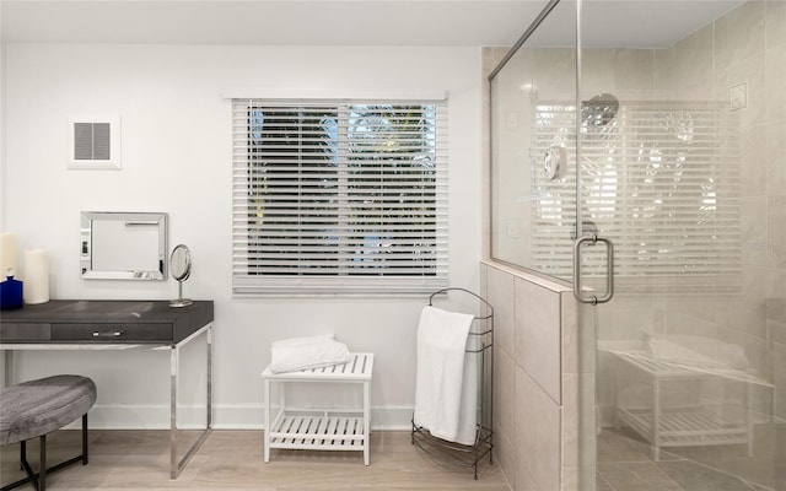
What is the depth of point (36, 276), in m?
2.635
